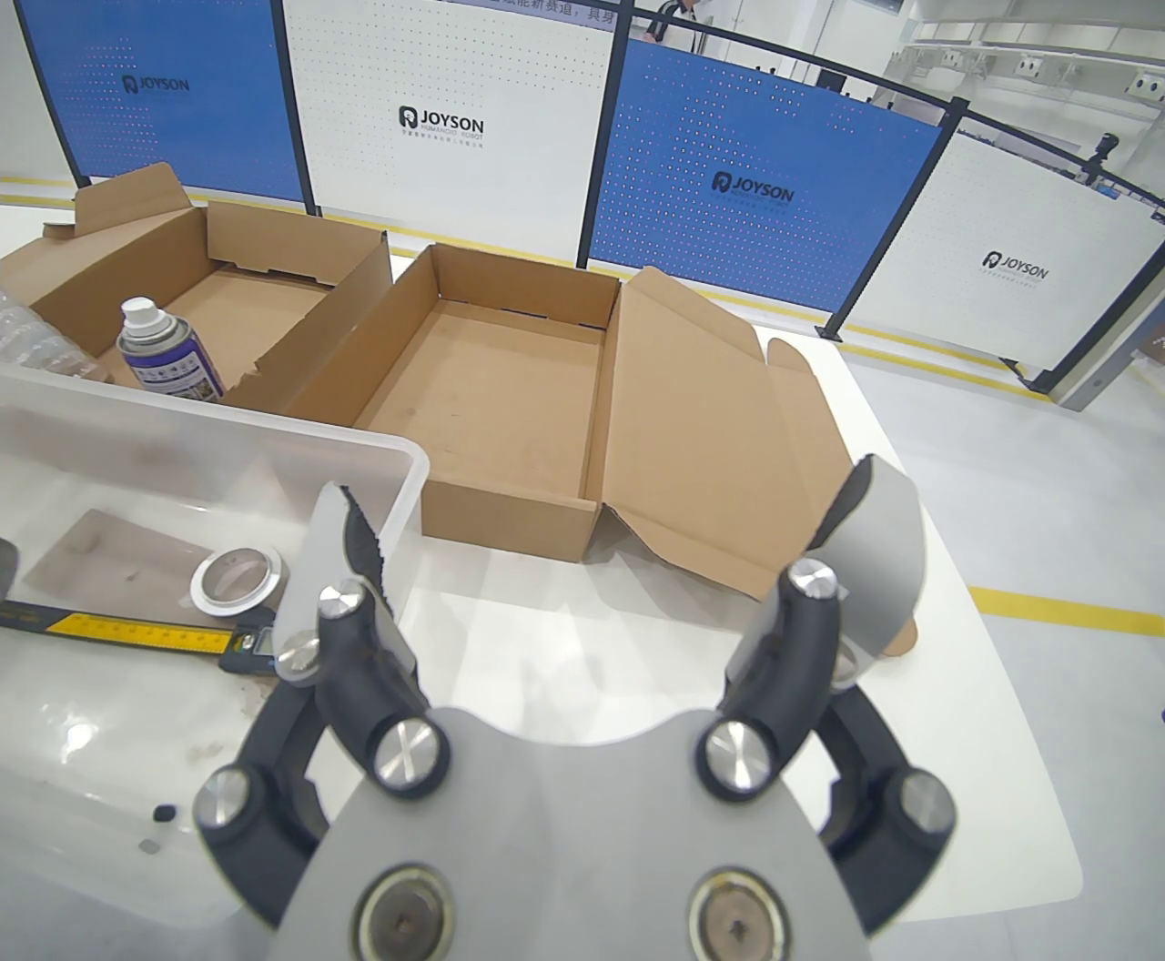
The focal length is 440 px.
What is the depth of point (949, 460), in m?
1.808
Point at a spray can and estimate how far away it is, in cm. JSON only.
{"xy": [163, 351], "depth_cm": 25.7}
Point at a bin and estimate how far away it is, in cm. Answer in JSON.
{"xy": [402, 465], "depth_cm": 23.9}
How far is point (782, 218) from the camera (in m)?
2.113
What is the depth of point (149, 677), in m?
0.218
